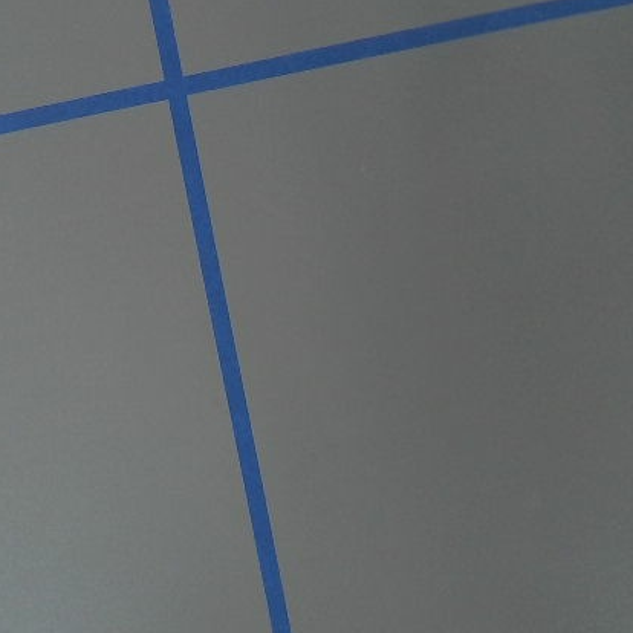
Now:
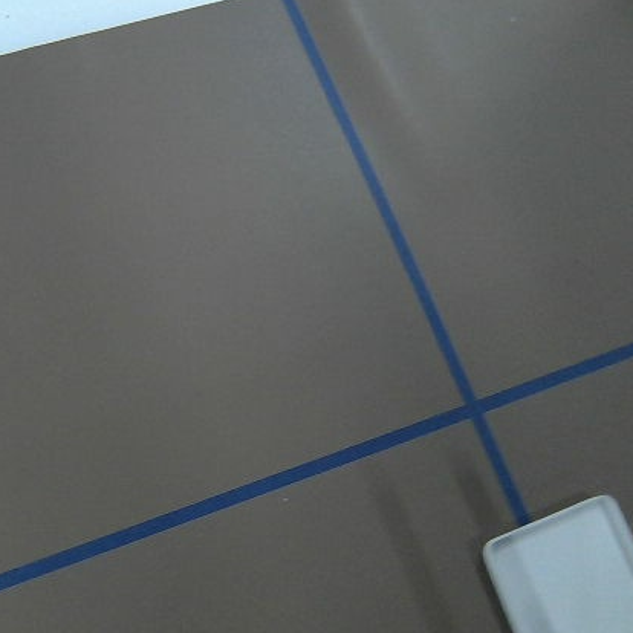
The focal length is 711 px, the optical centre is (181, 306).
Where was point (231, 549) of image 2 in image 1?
[558, 72]
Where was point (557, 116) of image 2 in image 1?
out of view
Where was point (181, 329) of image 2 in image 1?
out of view
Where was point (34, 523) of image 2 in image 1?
[307, 4]
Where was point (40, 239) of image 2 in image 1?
out of view
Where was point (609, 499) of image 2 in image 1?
out of view
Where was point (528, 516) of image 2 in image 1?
out of view
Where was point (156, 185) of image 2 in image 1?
out of view
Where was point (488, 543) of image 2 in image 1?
out of view
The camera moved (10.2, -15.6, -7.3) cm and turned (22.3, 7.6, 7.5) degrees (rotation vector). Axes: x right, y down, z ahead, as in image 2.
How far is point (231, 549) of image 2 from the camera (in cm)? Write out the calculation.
In image 1: (558, 72)
Lens distortion: small
Without the rotation = (558, 72) rotated by (-22.3, -7.6, -7.5) degrees = (414, 325)
Parallax in y = 325 - 549 = -224 px
Pixels from centre = 325 - 306 = 19 px
Depth = (focal length * move down - pixels from centre * move ahead) / parallax = (711 * (-15.6) - 19 * (-7.3)) / (-224) = (-11091.6 - (-138.7)) / (-224) = -10952.9 / (-224) = 48.9 cm
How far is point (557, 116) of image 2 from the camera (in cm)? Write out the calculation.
In image 1: out of view, so can't triangulate
Estimated depth ≈ 61.8 cm
